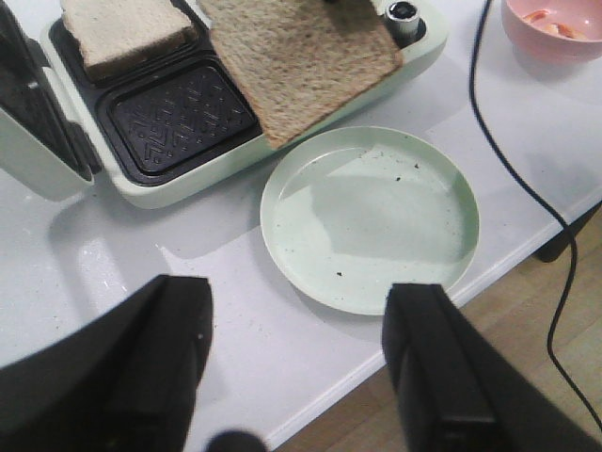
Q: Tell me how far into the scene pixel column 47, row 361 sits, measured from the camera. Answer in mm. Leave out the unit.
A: 74
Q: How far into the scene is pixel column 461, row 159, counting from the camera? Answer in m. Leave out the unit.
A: 0.445
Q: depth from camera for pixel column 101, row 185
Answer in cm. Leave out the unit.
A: 44.1
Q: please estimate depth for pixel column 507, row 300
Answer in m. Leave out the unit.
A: 1.235
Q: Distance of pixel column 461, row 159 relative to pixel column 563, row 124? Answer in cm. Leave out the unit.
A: 11.2
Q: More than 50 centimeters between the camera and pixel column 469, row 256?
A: no
